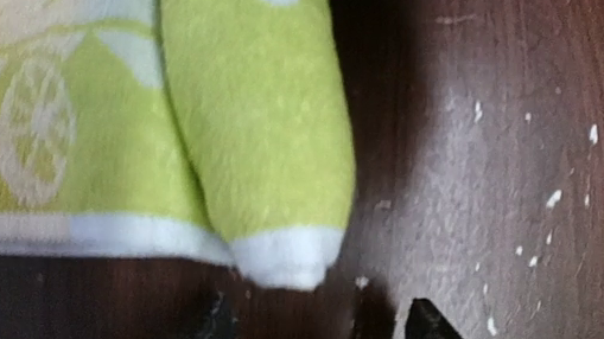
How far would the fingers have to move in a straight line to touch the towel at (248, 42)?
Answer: Approximately 7.0 cm.
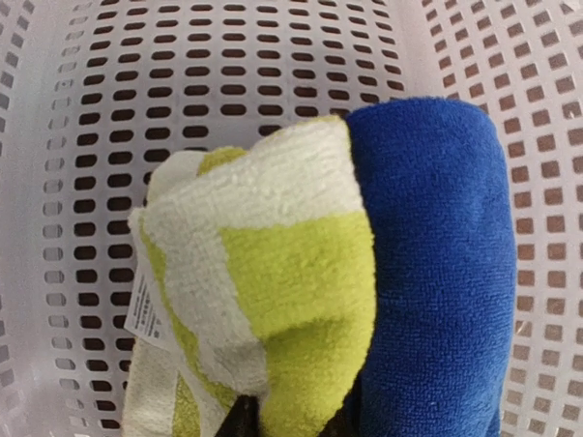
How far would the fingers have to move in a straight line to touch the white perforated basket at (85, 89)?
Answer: Approximately 15.2 cm.
